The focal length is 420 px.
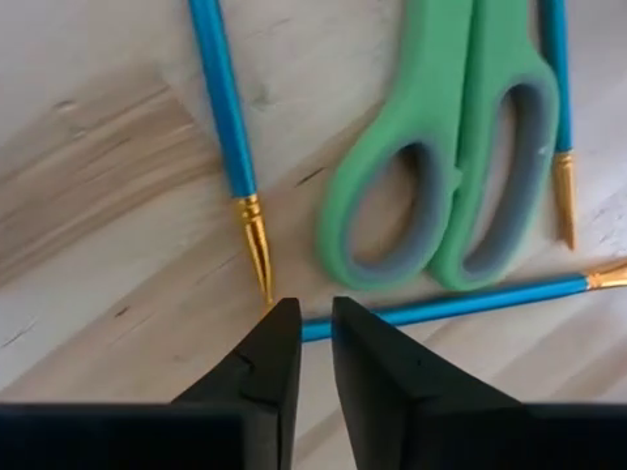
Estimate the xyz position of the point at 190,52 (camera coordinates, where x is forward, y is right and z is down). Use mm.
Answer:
(85, -26, -38)

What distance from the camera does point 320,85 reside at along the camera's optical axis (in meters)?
0.099

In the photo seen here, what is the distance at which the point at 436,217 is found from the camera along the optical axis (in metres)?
0.122

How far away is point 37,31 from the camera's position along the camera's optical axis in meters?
0.073

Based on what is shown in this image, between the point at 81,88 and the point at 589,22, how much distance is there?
133 mm

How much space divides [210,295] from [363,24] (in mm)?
76

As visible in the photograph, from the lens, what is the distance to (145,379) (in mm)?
114

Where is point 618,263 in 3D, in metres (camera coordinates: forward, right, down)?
(0.182, 0.124, 0.012)

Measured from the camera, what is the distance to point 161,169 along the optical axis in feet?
0.304

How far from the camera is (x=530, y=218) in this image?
0.481ft

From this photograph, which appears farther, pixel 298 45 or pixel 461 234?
pixel 461 234

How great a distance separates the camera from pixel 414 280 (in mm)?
139

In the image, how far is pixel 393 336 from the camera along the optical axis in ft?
0.270

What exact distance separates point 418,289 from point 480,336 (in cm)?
4.4

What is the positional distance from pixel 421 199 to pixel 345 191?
2.6 cm

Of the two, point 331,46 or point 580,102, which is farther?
point 580,102

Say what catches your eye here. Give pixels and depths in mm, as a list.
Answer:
- blue brush (447,304): 148 mm

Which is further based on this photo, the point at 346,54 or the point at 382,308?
the point at 382,308
